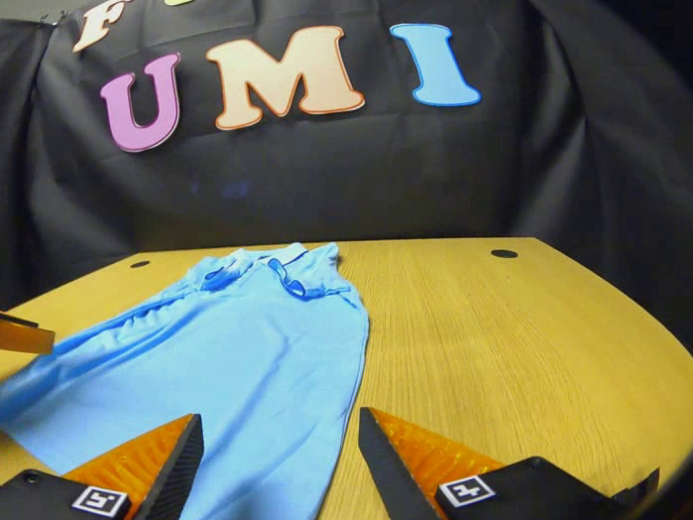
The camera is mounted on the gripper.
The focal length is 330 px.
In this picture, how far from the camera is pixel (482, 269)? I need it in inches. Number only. 19.3
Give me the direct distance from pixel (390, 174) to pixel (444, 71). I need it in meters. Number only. 0.342
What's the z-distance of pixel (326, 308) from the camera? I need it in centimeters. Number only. 39.3
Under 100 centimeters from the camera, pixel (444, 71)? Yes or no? Yes
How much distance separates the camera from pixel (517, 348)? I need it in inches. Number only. 10.3
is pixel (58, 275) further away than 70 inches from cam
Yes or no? No
